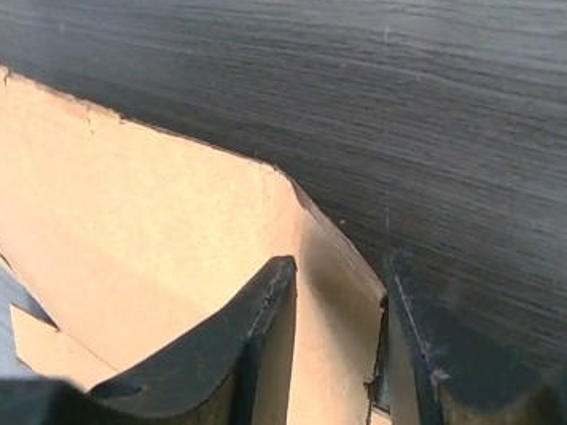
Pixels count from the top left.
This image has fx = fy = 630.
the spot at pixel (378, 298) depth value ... 15.1 centimetres
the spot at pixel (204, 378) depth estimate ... 7.9 centimetres
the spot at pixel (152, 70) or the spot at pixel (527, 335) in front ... the spot at pixel (527, 335)
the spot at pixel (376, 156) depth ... 24.0 centimetres
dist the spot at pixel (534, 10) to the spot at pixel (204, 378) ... 15.9 centimetres
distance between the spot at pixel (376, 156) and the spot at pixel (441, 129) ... 3.1 centimetres
